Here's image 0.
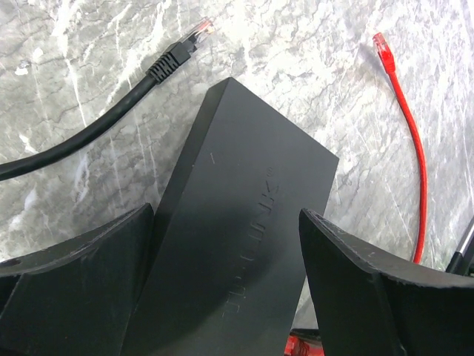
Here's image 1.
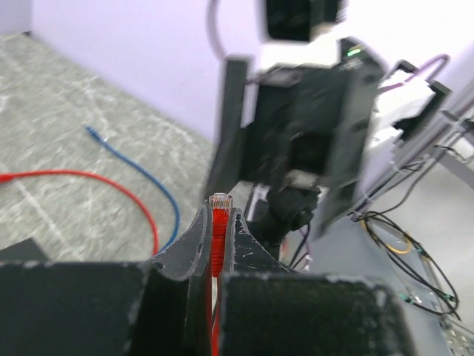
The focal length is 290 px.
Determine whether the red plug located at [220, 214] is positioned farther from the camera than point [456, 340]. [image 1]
No
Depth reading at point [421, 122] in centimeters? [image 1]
Point [421, 122] sits about 47.7 cm away.
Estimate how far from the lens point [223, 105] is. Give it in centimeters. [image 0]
The camera is 14.6 cm from point [223, 105].
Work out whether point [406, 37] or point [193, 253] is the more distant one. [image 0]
Point [406, 37] sits farther back.
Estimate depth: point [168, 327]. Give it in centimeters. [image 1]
Roughly 4.9 cm.
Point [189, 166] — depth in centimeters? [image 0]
About 14.1 cm.
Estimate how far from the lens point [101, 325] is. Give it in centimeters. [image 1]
3.0 cm or so.
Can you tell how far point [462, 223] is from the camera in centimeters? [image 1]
Approximately 90.0 cm.
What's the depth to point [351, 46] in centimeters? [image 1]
Looks like 26.3 cm.
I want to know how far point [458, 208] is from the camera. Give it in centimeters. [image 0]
Approximately 37.6 cm.
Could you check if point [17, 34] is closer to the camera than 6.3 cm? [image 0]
No
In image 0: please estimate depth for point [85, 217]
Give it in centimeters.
Around 13.8 cm.
